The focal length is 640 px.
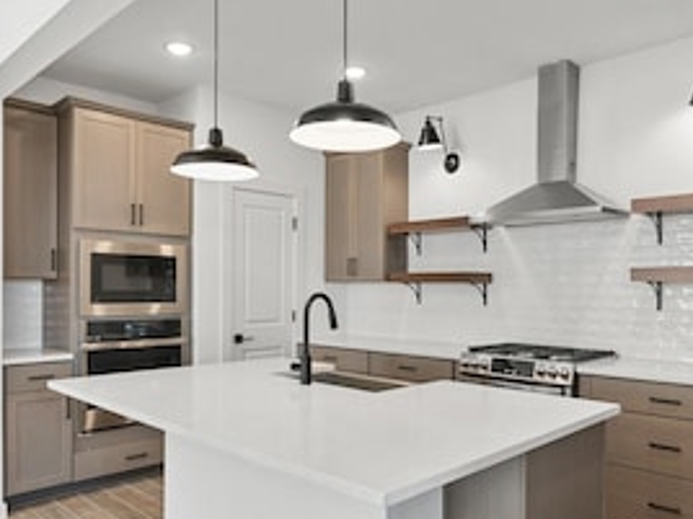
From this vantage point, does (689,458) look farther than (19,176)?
No

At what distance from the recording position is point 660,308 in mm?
3646

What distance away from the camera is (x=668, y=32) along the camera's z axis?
357 centimetres

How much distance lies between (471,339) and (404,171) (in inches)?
57.7

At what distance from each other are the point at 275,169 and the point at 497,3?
2.34 meters

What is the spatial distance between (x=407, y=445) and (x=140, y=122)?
3.47 meters

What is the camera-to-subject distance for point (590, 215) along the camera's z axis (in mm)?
3771

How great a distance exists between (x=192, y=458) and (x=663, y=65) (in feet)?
11.0

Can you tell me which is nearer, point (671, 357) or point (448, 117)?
point (671, 357)

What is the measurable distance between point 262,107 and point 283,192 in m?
0.67

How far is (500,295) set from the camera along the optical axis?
4.48 meters

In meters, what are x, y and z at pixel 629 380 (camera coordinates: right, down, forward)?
(1.41, 0.61, 3.10)

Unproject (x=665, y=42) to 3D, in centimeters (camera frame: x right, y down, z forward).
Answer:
(185, -124, 372)

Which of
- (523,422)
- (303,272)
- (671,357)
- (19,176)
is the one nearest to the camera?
(523,422)

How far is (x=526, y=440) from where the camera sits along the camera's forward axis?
1.64 metres

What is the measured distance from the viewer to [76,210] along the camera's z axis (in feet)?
13.5

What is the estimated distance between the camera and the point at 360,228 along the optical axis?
17.0 feet

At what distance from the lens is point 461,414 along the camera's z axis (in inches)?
79.2

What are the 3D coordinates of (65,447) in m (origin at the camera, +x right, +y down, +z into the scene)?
(-1.72, 1.18, 3.94)

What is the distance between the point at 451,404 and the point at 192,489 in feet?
3.82

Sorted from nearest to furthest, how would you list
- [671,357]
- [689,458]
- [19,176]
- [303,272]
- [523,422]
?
[523,422] → [689,458] → [671,357] → [19,176] → [303,272]

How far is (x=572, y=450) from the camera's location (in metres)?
1.98

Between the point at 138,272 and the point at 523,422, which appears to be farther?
the point at 138,272
